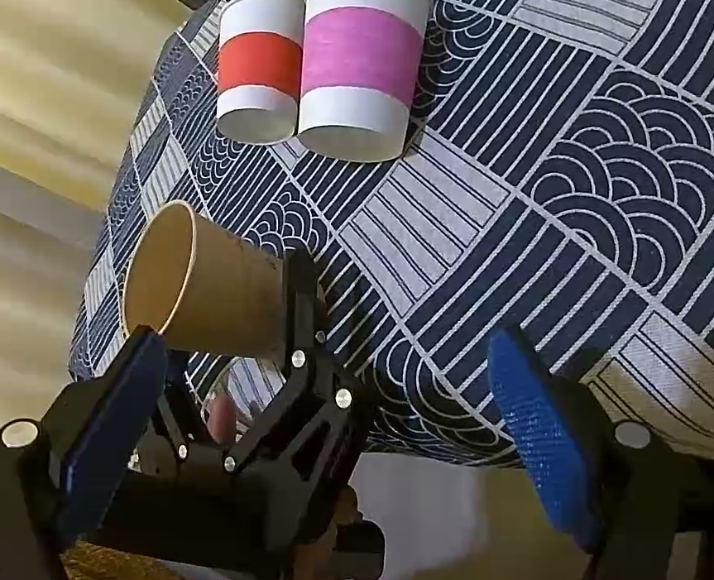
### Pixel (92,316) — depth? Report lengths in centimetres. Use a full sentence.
Pixel (92,316) is at a depth of 51.0 cm.

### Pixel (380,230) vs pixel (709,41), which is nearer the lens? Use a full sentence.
For pixel (380,230) versus pixel (709,41), closer to the camera is pixel (709,41).

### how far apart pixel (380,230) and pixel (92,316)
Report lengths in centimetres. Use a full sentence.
In the real scene, pixel (380,230) and pixel (92,316) are separated by 40.2 cm, point to point.

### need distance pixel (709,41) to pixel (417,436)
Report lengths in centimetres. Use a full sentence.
Measured in 3D, the distance from pixel (709,41) to pixel (417,436) is 20.6 cm.

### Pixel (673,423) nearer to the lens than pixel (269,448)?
Yes

